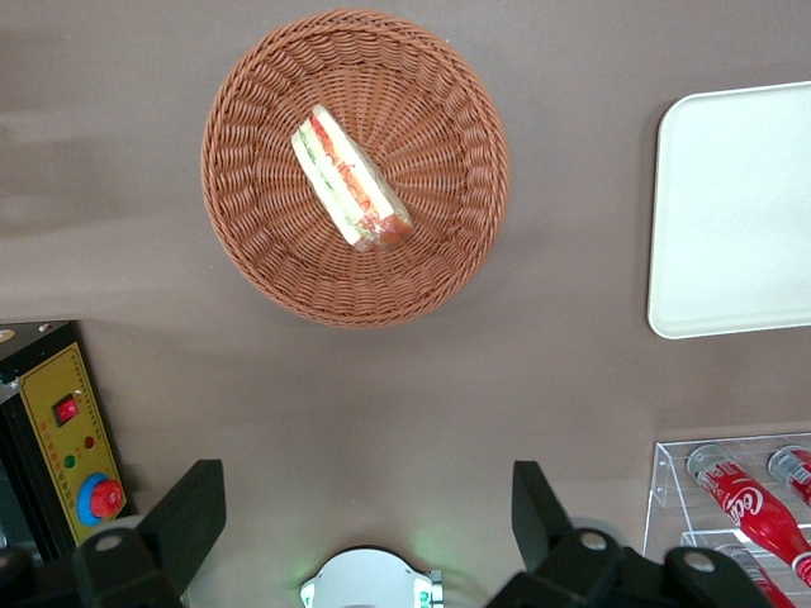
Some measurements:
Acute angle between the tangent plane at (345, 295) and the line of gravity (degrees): 35
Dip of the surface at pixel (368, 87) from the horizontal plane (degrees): 7
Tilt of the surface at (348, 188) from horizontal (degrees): 44
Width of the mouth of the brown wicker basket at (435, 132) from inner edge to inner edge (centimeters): 27
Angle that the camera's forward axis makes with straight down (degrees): 19
